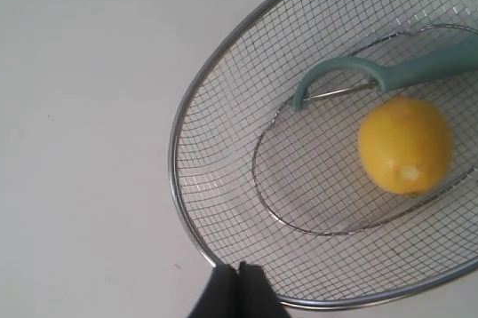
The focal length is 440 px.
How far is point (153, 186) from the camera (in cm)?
35.4
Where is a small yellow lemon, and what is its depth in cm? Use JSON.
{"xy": [405, 138], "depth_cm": 26.8}
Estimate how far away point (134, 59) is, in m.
0.38
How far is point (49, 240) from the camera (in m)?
0.36
